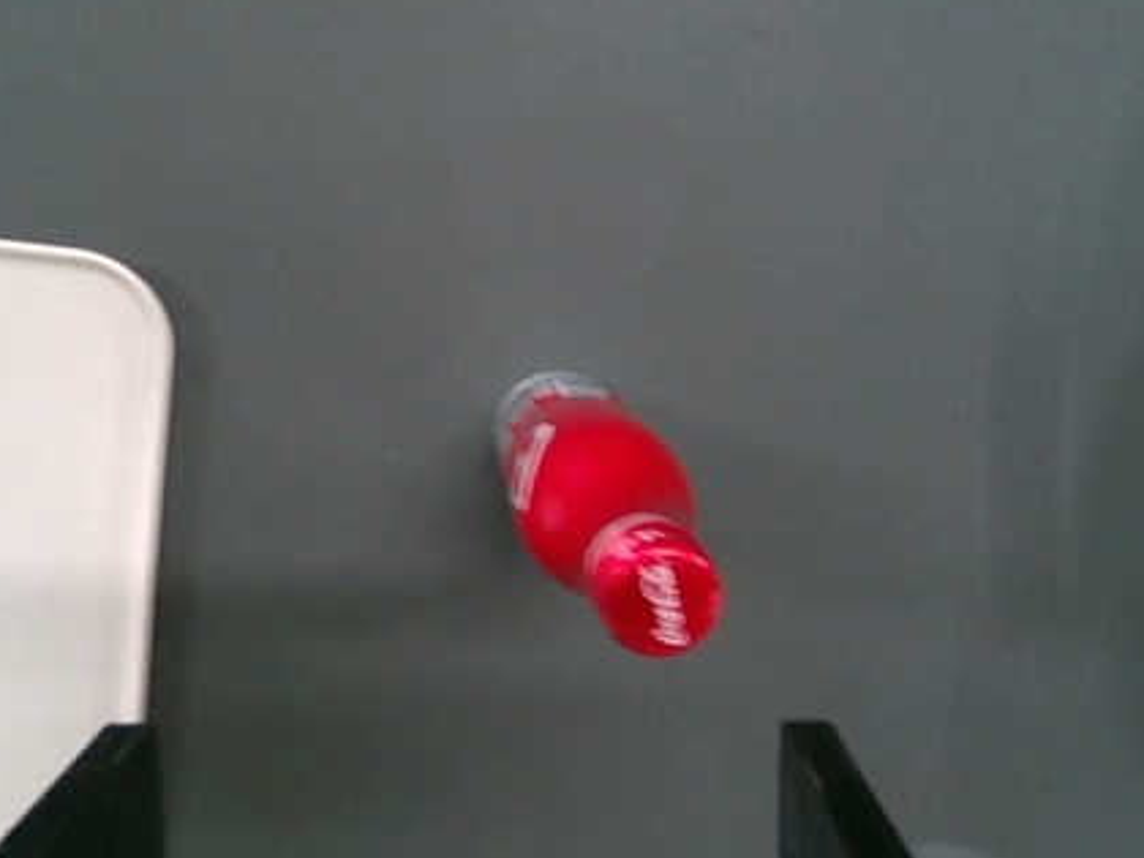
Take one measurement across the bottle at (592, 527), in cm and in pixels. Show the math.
Physical size ~ 4.7 cm
Opposite edges: (548, 572), (669, 451)
Size in pixels = sqrt((669 - 548)**2 + (572 - 451)**2) = 171 px
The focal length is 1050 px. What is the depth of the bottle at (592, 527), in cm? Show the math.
Distance from the camera = focal length * physical size / size in pixels = 1050 * 4.7 / 171 = 28.9 cm
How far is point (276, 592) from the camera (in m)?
0.404
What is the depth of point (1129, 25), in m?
0.412
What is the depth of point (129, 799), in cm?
13.0
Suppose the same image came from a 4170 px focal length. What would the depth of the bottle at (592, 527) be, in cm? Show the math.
Distance from the camera = focal length * physical size / size in pixels = 4170 * 4.7 / 171 = 114.6 cm
